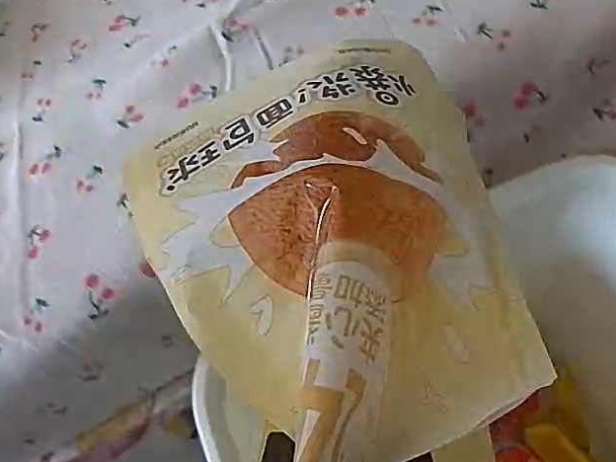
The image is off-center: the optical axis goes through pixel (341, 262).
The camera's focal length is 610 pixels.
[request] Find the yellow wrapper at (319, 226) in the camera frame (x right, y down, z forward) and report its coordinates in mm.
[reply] [-6, -13, 120]
